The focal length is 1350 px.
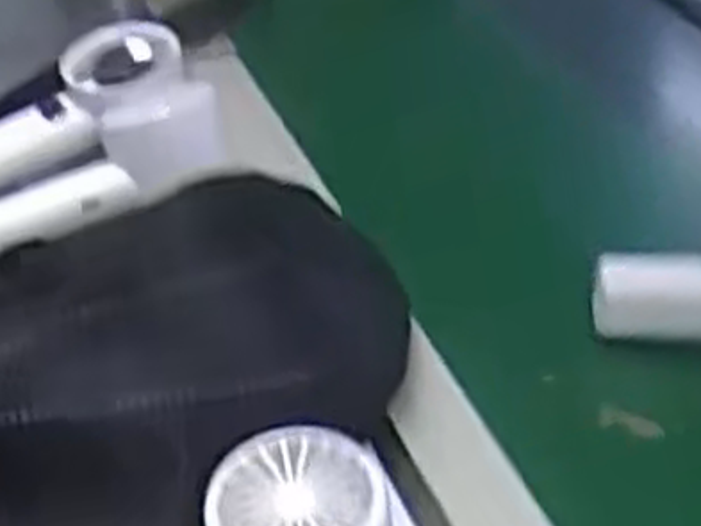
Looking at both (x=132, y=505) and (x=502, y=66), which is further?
(x=502, y=66)

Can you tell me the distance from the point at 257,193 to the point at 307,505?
0.598 ft

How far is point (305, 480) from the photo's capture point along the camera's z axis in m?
0.41

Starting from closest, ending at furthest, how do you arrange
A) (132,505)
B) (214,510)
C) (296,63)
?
(214,510) → (132,505) → (296,63)

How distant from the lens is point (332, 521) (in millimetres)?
394

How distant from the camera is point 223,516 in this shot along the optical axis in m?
0.40

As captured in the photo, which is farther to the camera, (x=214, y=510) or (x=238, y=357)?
(x=238, y=357)

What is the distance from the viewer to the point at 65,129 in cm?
63.4

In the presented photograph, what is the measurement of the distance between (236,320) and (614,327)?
171mm

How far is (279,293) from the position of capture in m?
0.50

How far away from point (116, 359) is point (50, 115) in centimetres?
20.3

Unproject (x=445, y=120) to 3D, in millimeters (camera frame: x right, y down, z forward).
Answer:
(80, -122, 1170)

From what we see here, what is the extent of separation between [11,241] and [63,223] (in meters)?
0.02

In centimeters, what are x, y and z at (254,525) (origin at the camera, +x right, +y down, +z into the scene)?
(-2.8, 7.7, 39.5)

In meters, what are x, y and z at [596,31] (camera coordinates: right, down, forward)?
(0.193, -0.182, 1.088)

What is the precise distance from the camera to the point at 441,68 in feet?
3.66

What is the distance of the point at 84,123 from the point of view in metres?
0.63

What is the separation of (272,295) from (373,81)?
652mm

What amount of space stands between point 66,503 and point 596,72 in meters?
0.79

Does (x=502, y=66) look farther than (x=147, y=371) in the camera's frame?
Yes

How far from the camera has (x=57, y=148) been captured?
2.064 feet

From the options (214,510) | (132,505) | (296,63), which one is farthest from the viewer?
(296,63)

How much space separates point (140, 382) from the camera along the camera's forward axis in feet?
1.53
